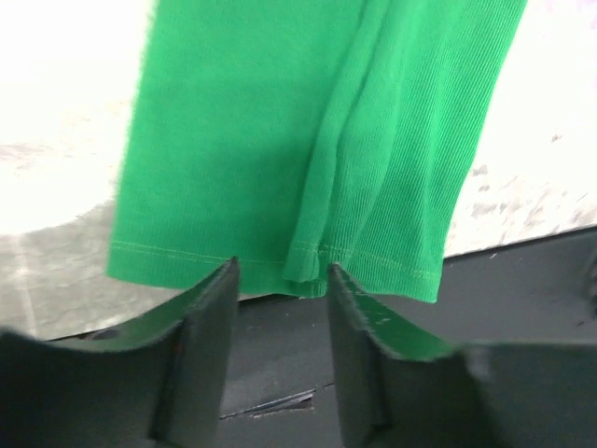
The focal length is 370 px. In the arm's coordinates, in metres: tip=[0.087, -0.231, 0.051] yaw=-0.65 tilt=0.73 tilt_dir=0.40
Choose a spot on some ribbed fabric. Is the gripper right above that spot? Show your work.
Ribbed fabric: pixel (305, 131)
Spot straight below the gripper: (256, 244)
Gap right in the image ≈ 0.025 m
Gap up in the image ≈ 0.054 m
Image right, in the arm's axes = (cos(yaw), sin(yaw)) = (cos(-0.65), sin(-0.65)) = (0.796, -0.605)
Image up, in the arm's axes = (-sin(yaw), cos(yaw)) = (0.605, 0.796)
Move = gap right * image right + gap up * image up = 0.025 * (0.796, -0.605) + 0.054 * (0.605, 0.796) = (0.053, 0.028) m
Target = tip + move = (0.087, -0.231) + (0.053, 0.028) = (0.140, -0.203) m
Length of the move = sqrt(0.053^2 + 0.028^2) = 0.060 m
Lined up (within 0.02 m)? 0.060 >= 0.02, so no
